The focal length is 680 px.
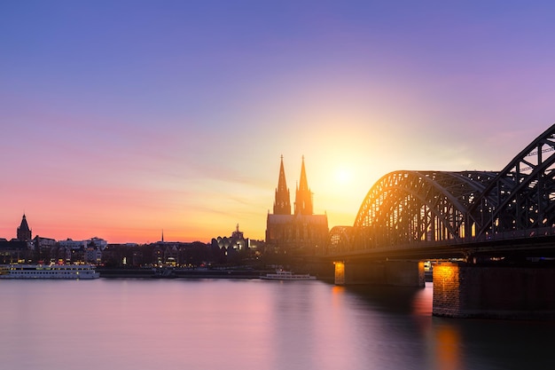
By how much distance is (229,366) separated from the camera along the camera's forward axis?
43.7 metres

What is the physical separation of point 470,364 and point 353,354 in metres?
8.87

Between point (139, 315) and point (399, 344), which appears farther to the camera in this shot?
point (139, 315)

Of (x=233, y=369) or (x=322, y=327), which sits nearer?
(x=233, y=369)

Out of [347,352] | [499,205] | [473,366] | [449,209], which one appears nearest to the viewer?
[473,366]

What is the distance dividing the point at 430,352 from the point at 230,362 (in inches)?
543

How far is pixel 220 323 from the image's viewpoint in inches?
2781

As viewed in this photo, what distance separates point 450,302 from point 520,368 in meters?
22.6

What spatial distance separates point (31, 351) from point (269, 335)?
20.0 m

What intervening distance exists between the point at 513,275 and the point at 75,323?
43.3 m

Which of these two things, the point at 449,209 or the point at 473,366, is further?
the point at 449,209

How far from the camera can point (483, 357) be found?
44.8m

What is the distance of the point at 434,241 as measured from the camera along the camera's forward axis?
71.7 m

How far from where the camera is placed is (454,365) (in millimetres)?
42156

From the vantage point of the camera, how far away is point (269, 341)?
183ft

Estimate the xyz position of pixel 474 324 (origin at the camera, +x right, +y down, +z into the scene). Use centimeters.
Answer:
(1694, 1195, 5806)

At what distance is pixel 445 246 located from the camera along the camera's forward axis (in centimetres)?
6675

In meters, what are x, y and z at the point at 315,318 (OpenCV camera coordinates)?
(4.18, 14.76, 75.06)

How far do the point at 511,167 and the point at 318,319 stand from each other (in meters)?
27.4

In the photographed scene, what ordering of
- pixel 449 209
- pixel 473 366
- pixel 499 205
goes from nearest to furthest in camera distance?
pixel 473 366, pixel 499 205, pixel 449 209

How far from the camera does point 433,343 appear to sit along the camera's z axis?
1984 inches

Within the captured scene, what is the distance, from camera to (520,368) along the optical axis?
41.1 metres

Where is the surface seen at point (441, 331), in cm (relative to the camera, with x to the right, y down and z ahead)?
(1372, 1227, 5672)
